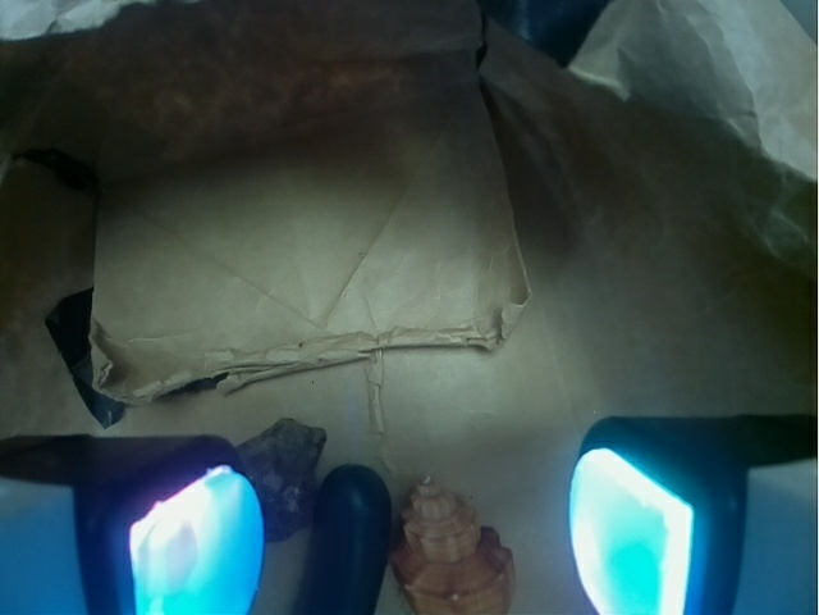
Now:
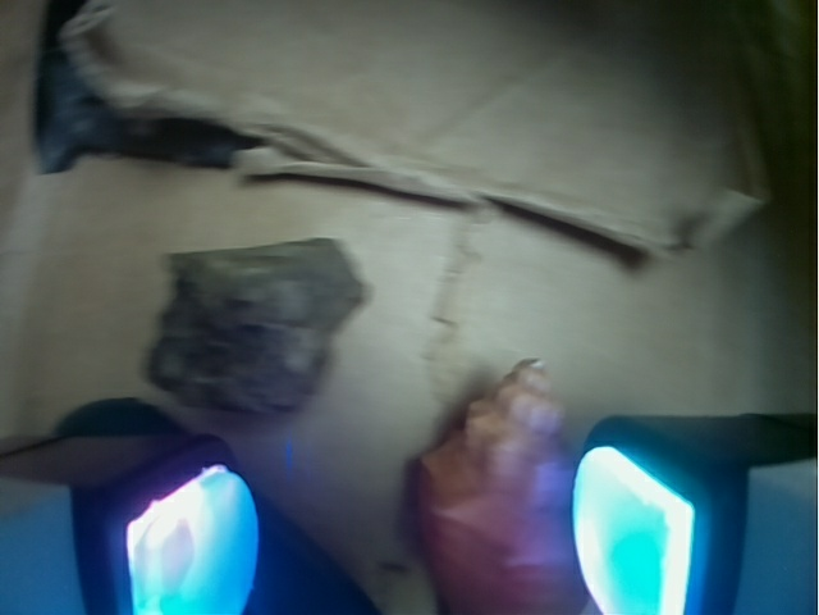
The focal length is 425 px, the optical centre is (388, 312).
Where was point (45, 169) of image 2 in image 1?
[107, 429]
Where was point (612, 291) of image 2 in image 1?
[476, 370]
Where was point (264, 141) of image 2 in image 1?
[229, 373]
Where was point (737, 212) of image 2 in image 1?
[515, 312]
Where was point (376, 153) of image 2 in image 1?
[294, 352]
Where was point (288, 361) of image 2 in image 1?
[285, 511]
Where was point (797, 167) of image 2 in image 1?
[586, 220]
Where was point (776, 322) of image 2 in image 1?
[602, 342]
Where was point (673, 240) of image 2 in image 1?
[493, 332]
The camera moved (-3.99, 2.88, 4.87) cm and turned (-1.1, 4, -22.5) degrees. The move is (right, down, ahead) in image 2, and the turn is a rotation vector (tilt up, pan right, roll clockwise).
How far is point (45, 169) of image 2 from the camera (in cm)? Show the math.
Same point in image 1: (107, 429)
Lens distortion: too large to triangulate
Depth by eye ≈ 9.2 cm
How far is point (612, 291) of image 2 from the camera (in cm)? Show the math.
Same point in image 1: (476, 370)
Lens distortion: small
Without the rotation = (476, 370) rotated by (1.1, -4, 22.5) degrees = (419, 385)
Disparity in x = 419 - 612 = -193 px
Pixels from centre = 419 - 388 = 31 px
Depth = (focal length * move right - pixels from centre * move ahead) / disparity = (425 * (-3.99) - 31 * 4.87) / (-193) = (-1695.75 - 150.97) / (-193) = -1846.72 / (-193) = 9.6 cm
